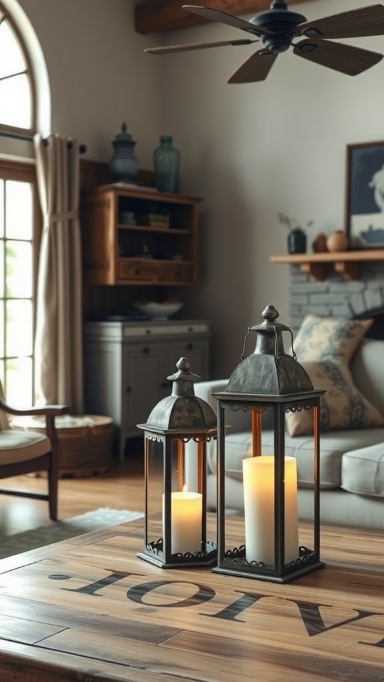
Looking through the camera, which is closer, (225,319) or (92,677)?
(92,677)

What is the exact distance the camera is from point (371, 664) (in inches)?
52.1

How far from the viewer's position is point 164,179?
6.43 metres

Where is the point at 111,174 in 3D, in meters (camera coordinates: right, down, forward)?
(-0.57, -1.18, 6.34)

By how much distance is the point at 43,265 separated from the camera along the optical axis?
576cm

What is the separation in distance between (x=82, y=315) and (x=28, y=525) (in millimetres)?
2143

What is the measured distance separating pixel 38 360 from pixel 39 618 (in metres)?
4.28

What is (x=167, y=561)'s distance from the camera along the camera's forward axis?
183 centimetres

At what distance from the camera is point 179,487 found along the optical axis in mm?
1901

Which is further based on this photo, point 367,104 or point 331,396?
point 367,104

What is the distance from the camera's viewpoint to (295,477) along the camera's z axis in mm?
1815

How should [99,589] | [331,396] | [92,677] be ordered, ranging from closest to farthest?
[92,677] < [99,589] < [331,396]

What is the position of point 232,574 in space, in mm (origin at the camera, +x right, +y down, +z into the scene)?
(79, 459, 1760)

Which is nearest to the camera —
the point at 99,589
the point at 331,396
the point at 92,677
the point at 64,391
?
the point at 92,677

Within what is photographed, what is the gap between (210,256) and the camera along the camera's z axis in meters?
6.73

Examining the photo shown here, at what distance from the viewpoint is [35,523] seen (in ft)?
14.1

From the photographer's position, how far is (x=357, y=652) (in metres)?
1.37

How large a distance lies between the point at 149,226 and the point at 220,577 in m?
4.76

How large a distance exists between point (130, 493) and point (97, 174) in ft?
8.02

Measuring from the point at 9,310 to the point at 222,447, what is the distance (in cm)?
416

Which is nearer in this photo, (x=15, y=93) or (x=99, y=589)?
(x=99, y=589)

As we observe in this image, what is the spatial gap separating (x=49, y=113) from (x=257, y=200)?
5.21ft

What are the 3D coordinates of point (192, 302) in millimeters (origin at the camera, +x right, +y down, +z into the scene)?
(3, -298, 6852)
